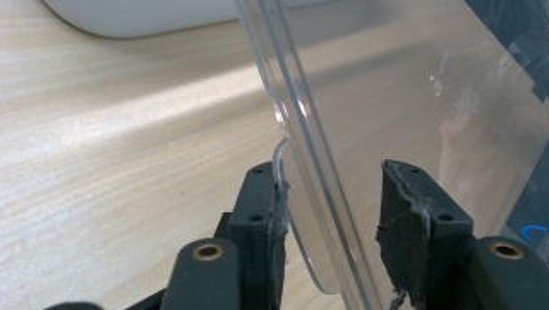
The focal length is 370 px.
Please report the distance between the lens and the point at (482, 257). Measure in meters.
roughly 0.063 m
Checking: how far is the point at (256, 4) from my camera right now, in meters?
roughly 0.091 m
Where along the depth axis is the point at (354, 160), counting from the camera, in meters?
roughly 0.125 m
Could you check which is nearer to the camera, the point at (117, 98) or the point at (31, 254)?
the point at (31, 254)
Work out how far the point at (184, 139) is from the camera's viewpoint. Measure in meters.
roughly 0.171 m
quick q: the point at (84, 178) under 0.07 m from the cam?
no
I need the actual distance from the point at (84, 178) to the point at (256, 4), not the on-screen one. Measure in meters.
roughly 0.095 m
